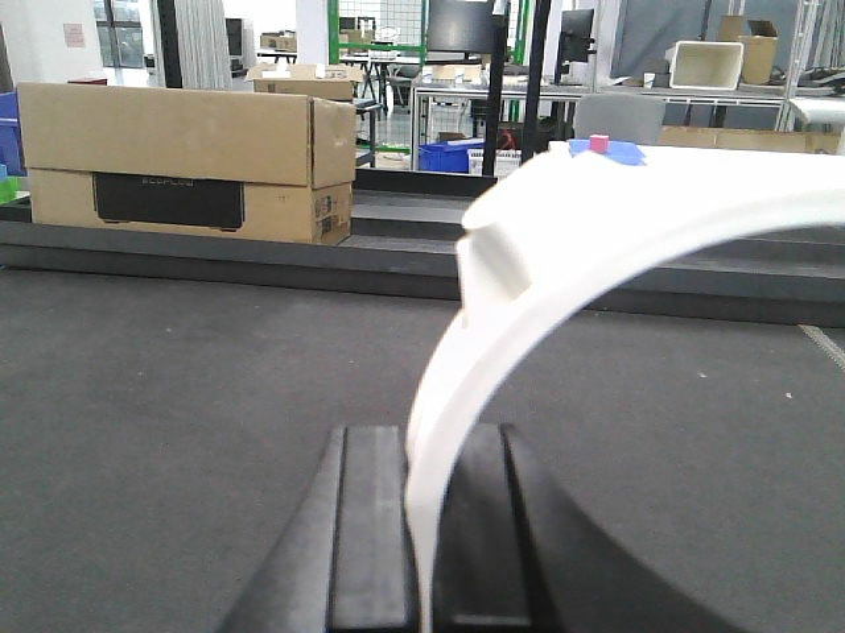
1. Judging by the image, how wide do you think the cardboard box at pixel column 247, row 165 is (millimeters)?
223 mm or so.
